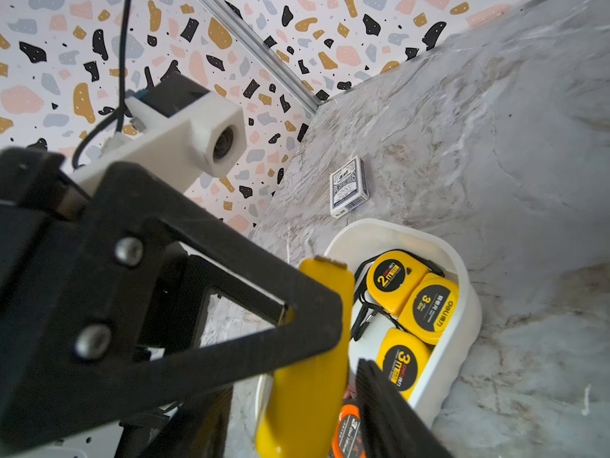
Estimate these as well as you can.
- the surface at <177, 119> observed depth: 11.3 centimetres
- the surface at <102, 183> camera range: 6.4 centimetres
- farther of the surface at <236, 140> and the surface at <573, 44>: the surface at <573, 44>
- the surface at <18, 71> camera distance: 48.3 centimetres
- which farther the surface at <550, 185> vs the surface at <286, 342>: the surface at <550, 185>
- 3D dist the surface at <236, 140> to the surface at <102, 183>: 8.0 centimetres
